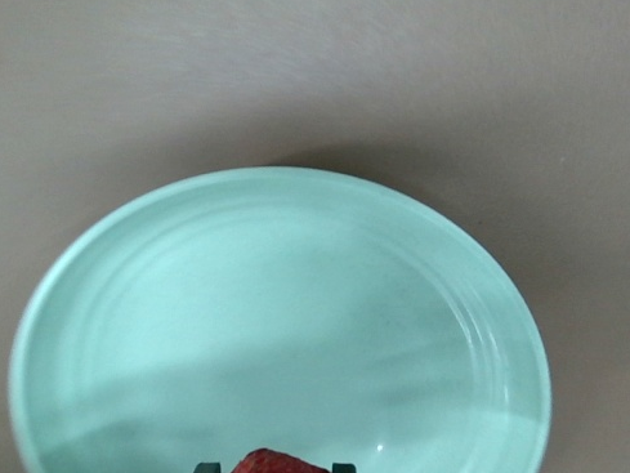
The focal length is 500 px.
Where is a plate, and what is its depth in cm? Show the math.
Location: (303, 313)
Endpoints: (12, 358), (544, 356)
Span in the image = √((544 − 12)² + (358 − 356)²) = 532 px
Actual span ≈ 18.3 cm
Depth = focal length × actual span / span in the image = 500 × 18.3 / 532 = 17.2 cm
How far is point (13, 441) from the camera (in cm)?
21.9
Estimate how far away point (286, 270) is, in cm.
18.4
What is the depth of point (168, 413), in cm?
20.8
